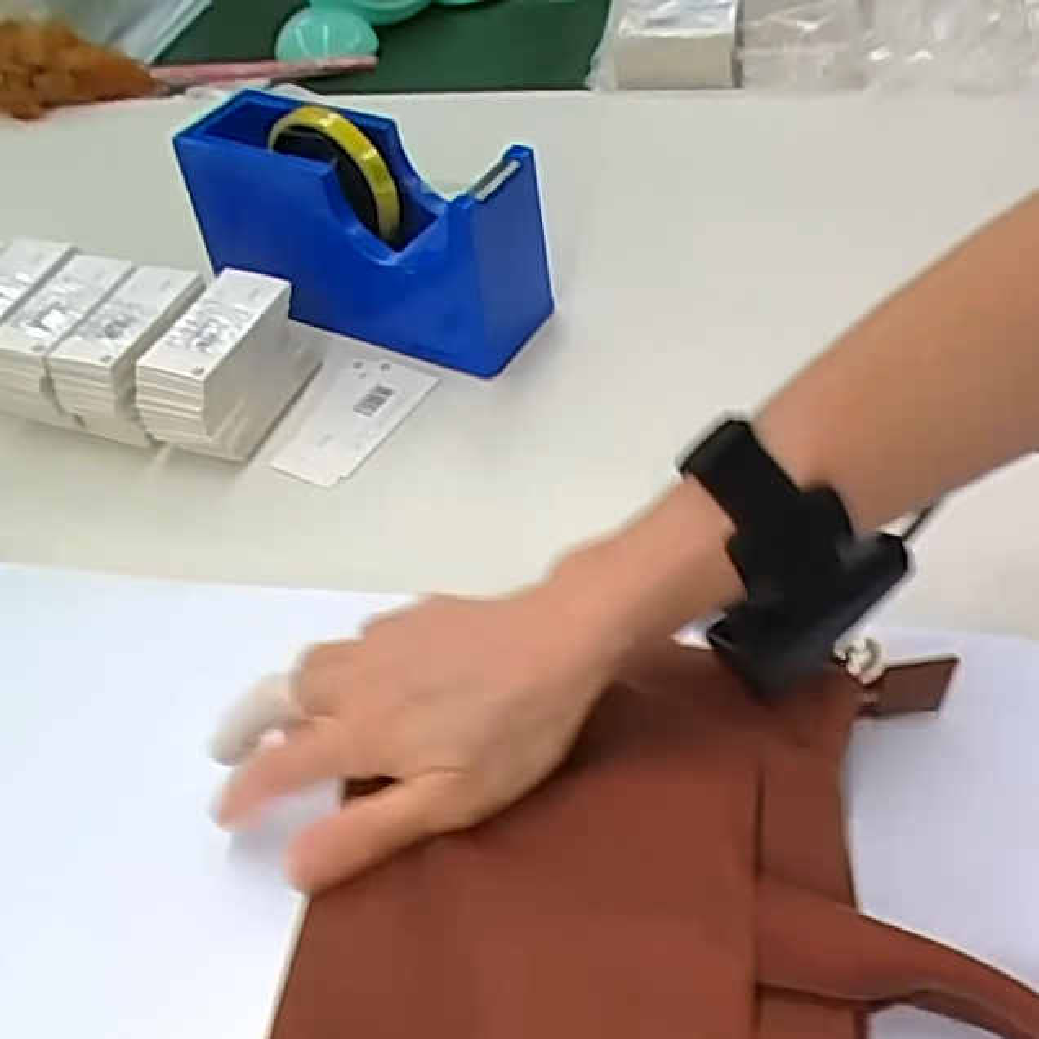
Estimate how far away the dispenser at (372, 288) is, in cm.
56.1
